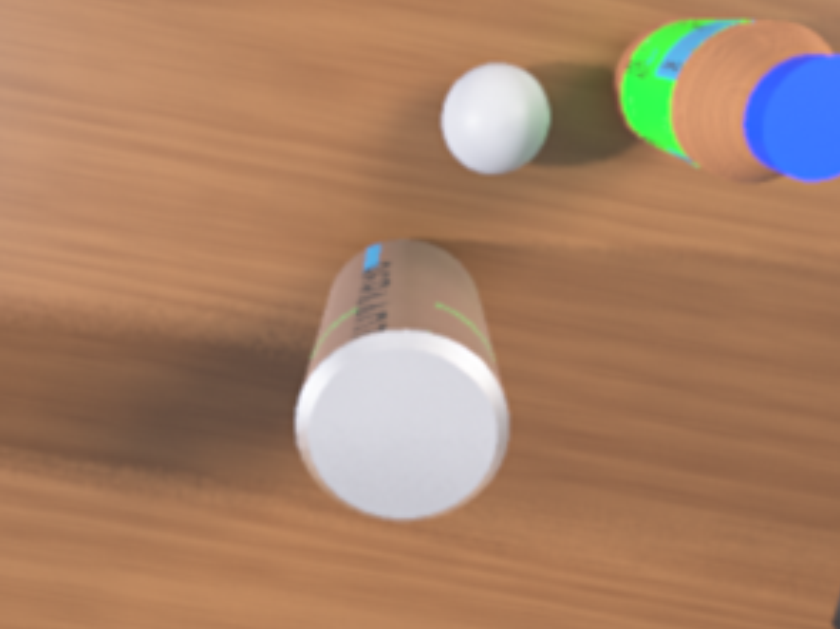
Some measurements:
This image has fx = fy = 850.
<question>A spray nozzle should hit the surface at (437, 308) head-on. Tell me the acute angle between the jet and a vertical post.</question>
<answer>90°</answer>
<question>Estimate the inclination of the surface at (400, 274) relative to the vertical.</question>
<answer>0°</answer>
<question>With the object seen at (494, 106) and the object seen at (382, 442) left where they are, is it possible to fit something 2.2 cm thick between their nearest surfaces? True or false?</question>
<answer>true</answer>
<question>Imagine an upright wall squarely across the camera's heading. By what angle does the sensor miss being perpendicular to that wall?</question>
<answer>18°</answer>
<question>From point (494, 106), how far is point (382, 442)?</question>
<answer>12.9 cm</answer>
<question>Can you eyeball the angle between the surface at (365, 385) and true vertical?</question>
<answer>90°</answer>
